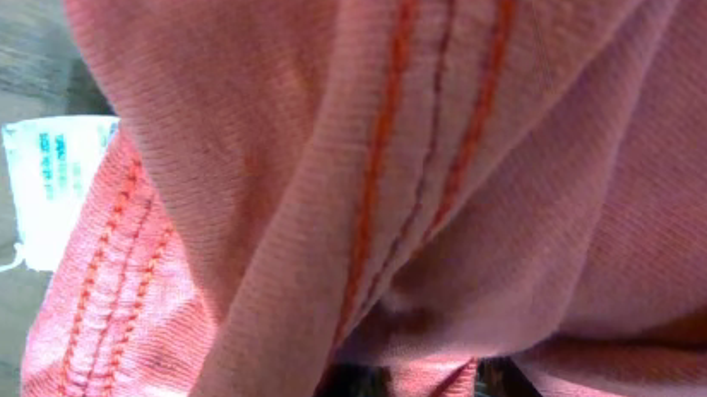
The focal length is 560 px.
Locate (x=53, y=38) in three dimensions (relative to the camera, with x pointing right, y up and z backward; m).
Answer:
(-0.038, 0.021, -0.076)

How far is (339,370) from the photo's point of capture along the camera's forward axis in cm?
8.4

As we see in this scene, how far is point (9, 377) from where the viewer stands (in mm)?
113

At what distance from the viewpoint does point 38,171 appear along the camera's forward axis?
86mm

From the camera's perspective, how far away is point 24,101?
0.081m

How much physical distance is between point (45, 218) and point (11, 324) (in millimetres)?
28

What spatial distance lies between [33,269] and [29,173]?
19 millimetres

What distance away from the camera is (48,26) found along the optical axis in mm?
75

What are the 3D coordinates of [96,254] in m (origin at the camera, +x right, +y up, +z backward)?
(-0.036, -0.008, -0.085)

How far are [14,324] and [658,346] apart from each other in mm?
106

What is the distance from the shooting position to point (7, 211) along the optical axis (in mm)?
92

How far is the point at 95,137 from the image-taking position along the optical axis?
0.268 feet

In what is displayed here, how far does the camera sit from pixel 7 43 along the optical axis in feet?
0.252
